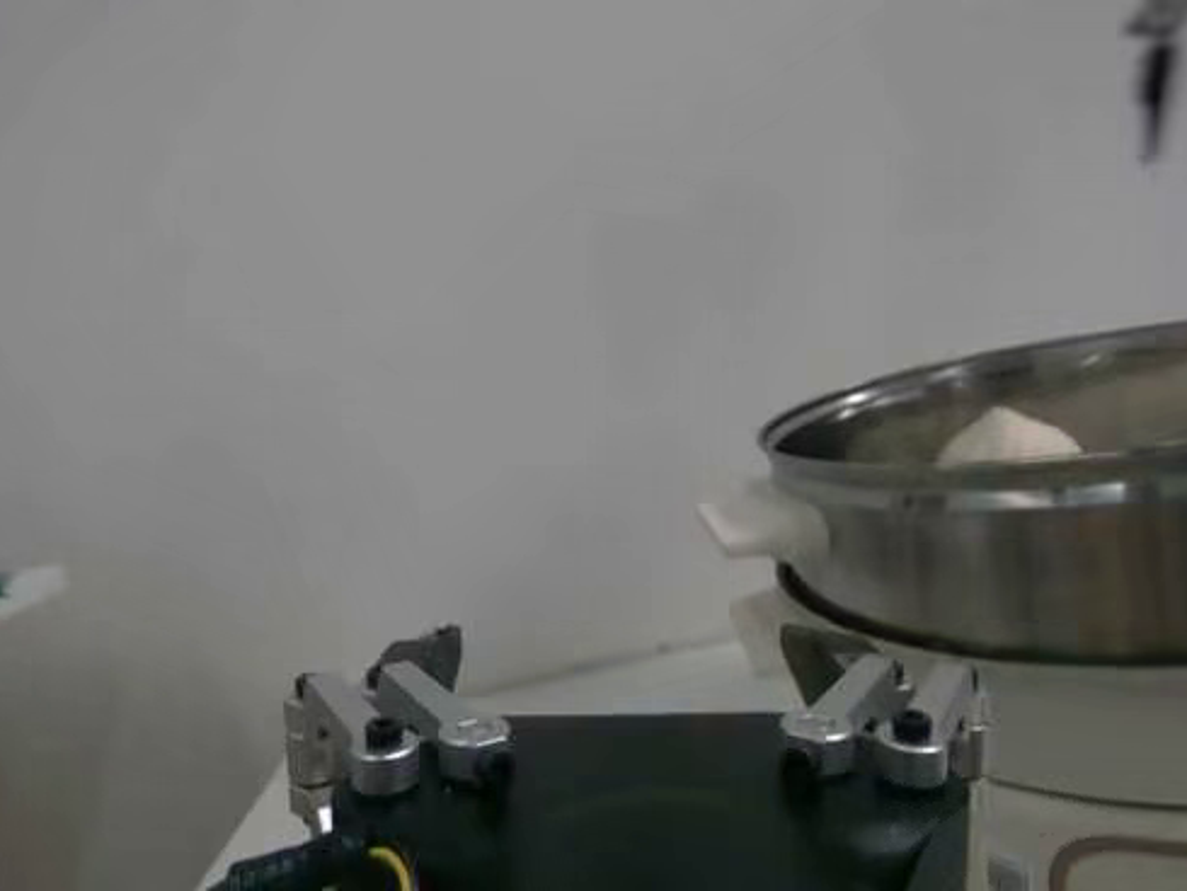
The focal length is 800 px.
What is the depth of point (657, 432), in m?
0.68
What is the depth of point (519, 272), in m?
0.66
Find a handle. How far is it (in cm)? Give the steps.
Position in the image: (764, 524)
Opposite edges: (718, 546), (806, 506)
Size in the image = √((806 − 718)² + (546 − 506)²) = 97 px
Actual size ≈ 4.2 cm
Distance = focal length × actual size ÷ size in the image = 800 × 4.2 ÷ 97 = 34.6 cm
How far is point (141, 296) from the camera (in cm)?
66.2
